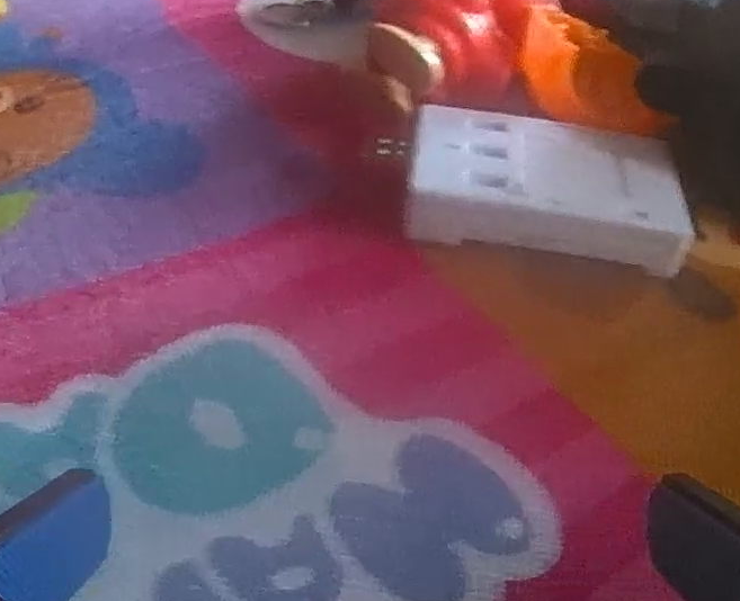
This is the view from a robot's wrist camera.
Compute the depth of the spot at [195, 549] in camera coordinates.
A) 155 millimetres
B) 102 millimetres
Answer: A
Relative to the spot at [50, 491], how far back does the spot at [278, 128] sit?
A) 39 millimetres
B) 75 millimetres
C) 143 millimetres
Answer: C
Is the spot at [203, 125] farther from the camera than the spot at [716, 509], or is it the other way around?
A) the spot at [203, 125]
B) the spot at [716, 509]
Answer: A
